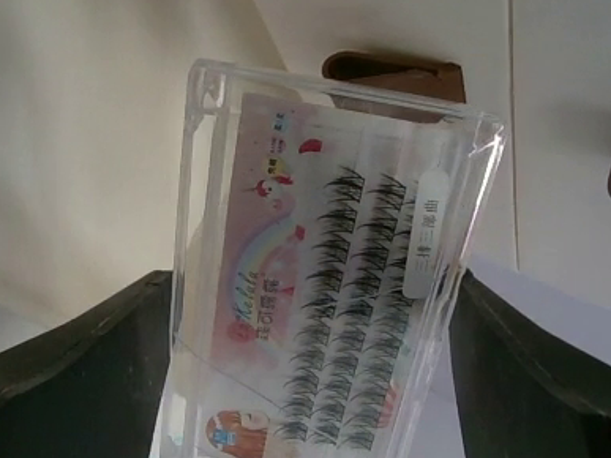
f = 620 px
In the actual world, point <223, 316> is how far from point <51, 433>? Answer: ~5.6cm
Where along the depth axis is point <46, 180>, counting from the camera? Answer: ~23.0cm
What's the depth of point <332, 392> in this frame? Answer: ~13.9cm
